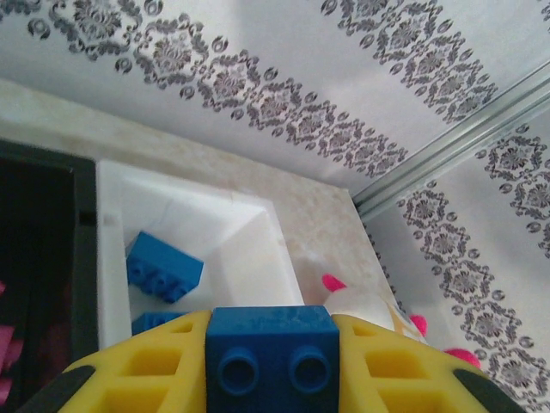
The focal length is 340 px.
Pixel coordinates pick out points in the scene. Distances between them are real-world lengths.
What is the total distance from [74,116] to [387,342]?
0.941ft

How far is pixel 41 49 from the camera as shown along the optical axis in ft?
0.81

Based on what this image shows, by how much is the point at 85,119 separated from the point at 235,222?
15.6 cm

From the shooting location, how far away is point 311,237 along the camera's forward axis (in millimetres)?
402

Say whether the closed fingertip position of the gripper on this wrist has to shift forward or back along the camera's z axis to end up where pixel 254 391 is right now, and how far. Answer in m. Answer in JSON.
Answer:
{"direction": "back", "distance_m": 0.019}

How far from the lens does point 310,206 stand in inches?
17.28

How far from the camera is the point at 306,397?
0.08 metres

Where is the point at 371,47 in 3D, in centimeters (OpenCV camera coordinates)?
(9.9, -15.7, 32.6)

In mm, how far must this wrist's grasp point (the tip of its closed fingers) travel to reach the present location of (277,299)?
125

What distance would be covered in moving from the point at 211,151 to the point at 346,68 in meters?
0.16

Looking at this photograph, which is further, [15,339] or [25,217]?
[25,217]

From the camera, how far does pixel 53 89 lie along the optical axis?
0.900 feet

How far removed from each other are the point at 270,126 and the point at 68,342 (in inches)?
12.13

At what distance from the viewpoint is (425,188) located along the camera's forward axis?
1.724 feet

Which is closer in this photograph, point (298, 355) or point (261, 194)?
point (298, 355)

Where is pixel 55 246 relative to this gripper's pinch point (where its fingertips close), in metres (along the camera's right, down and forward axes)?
(-0.100, -0.017, 0.062)

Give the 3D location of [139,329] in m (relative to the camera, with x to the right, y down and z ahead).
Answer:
(-0.075, 0.069, 0.193)

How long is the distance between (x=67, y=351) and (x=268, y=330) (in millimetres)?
88

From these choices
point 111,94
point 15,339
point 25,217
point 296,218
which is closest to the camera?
point 15,339

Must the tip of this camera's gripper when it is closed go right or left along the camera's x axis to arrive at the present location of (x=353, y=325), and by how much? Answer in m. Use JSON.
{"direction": "right", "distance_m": 0.020}

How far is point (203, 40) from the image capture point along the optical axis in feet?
0.91

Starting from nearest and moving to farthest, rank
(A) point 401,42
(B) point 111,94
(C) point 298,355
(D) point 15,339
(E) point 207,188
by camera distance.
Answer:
(C) point 298,355 < (D) point 15,339 < (E) point 207,188 < (B) point 111,94 < (A) point 401,42

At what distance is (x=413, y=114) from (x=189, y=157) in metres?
0.29

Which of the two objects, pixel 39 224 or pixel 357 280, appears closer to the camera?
pixel 39 224

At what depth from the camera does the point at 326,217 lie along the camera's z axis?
17.76 inches

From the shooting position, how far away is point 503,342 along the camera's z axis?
422 millimetres

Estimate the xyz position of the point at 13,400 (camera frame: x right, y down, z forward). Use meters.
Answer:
(-0.107, 0.080, 0.141)
